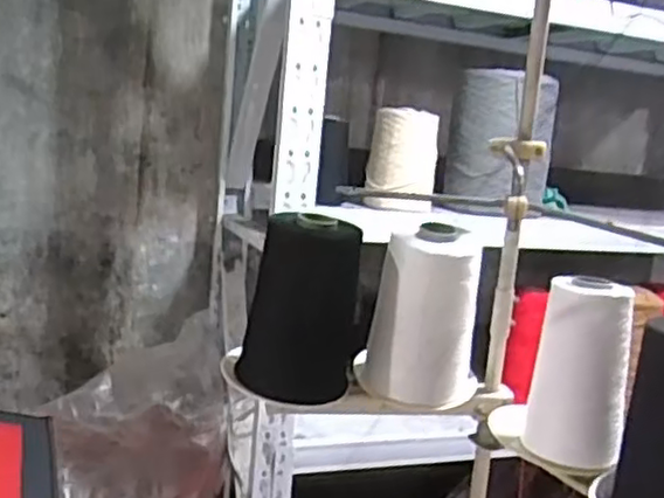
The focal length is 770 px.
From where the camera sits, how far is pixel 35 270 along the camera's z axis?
1720 mm

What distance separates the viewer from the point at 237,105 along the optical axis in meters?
1.662

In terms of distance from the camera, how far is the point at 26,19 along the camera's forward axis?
63.18 inches

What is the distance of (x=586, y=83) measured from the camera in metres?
2.062

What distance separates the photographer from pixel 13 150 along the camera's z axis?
1.646 meters

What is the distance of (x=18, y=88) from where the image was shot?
1.630 meters

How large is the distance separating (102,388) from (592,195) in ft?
4.372

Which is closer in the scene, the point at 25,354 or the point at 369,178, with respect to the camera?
the point at 369,178

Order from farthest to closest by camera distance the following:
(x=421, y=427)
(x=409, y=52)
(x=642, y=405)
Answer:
(x=409, y=52) → (x=421, y=427) → (x=642, y=405)

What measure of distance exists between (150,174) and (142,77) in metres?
0.214

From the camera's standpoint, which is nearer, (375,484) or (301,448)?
(301,448)

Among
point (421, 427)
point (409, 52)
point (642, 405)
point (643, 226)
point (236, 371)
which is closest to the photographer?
point (642, 405)

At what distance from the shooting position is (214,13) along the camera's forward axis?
1.750 meters

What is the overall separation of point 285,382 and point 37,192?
1.161 m

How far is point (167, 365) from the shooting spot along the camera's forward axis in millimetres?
1652

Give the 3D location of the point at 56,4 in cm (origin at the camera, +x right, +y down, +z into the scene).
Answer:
(-56.7, -50.5, 161.5)

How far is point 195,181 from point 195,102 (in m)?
0.181

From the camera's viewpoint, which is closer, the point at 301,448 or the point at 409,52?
the point at 301,448

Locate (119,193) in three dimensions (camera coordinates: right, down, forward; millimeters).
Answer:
(-471, -124, 1735)

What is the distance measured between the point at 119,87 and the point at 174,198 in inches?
10.78

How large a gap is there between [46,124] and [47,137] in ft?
0.089

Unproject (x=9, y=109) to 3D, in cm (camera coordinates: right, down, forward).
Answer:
(-66.9, -29.0, 163.0)

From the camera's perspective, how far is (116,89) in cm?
168.0
